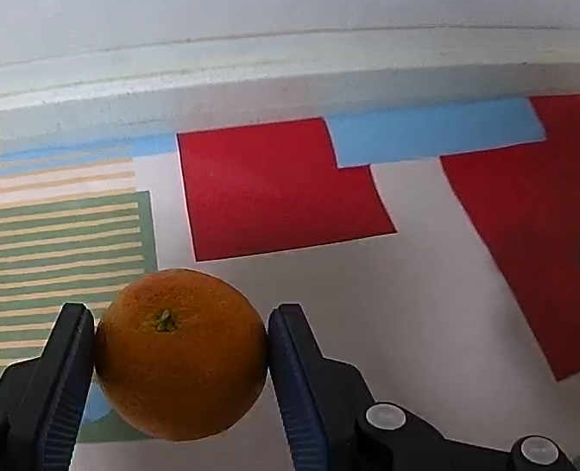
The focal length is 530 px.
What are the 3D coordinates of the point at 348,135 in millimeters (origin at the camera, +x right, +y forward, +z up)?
(35, 305, 57)

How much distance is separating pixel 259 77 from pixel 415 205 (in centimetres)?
11.2

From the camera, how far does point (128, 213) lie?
261 mm

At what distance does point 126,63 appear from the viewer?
271 millimetres

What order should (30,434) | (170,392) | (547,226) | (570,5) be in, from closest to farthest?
(30,434), (170,392), (547,226), (570,5)

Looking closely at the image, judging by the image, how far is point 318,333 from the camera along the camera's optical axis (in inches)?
9.09

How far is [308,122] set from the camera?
30.5 centimetres

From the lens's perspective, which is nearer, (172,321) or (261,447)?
(172,321)

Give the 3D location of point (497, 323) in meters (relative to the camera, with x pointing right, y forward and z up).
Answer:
(0.102, 0.242, -0.043)

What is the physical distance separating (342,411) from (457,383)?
152 mm

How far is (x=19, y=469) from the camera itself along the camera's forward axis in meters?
0.066

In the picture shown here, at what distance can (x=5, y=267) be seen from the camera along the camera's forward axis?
0.231 m

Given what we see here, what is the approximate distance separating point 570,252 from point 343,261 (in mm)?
138

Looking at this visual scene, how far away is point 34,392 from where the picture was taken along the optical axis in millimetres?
79

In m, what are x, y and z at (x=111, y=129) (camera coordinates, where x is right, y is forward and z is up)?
(-0.099, 0.280, 0.059)

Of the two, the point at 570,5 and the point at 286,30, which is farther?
the point at 570,5

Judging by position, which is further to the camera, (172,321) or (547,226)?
(547,226)

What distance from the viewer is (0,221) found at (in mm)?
247

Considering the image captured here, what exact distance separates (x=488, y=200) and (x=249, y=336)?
0.225m

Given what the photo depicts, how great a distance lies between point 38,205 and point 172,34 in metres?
0.118

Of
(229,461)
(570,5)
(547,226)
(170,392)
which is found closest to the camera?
(170,392)

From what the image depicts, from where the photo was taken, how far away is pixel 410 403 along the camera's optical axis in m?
0.212
